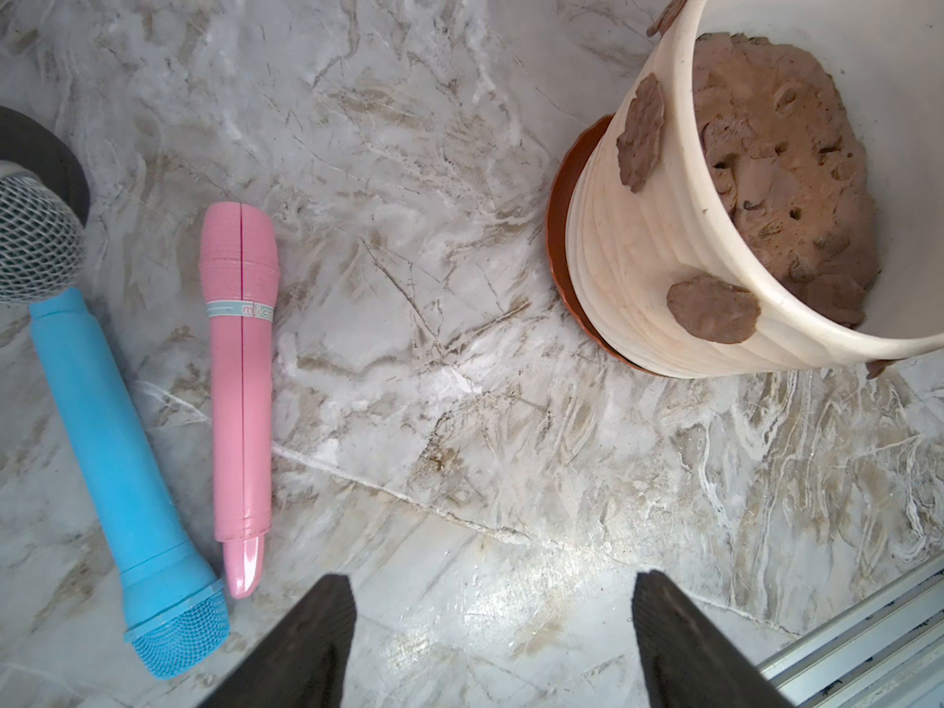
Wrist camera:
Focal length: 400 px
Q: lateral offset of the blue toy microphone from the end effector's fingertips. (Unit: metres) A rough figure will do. 0.18 to the left
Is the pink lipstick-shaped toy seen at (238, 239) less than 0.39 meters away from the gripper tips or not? yes
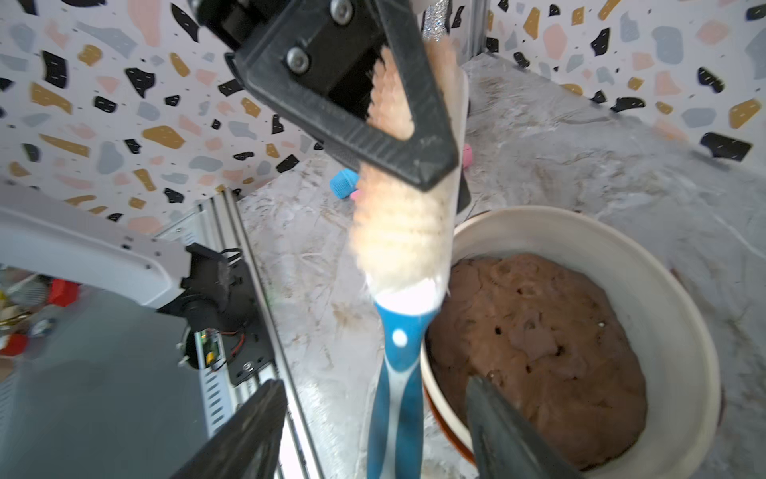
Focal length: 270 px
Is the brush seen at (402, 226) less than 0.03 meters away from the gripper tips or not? no
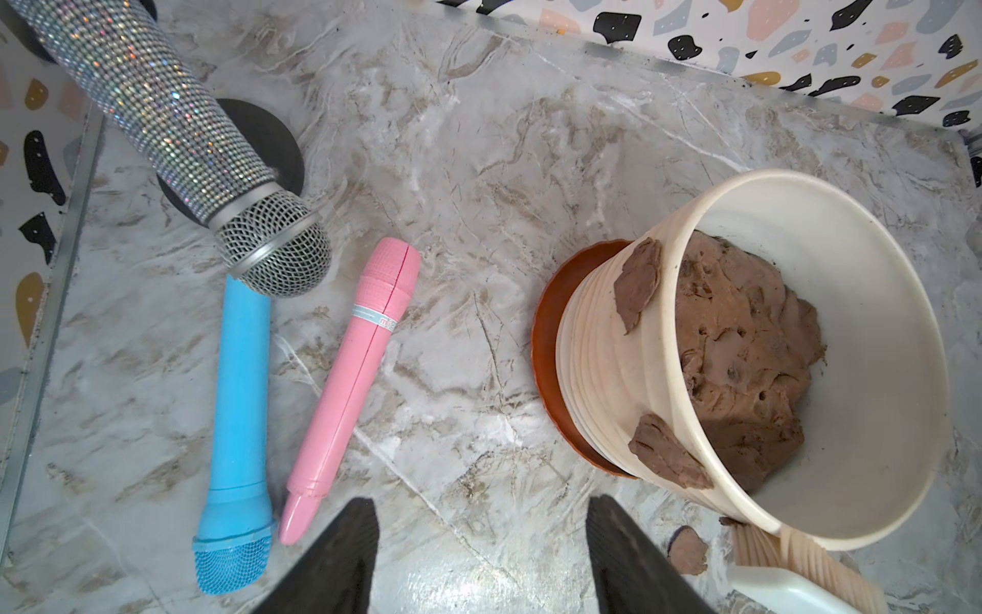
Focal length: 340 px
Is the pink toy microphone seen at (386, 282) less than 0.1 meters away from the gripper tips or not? no
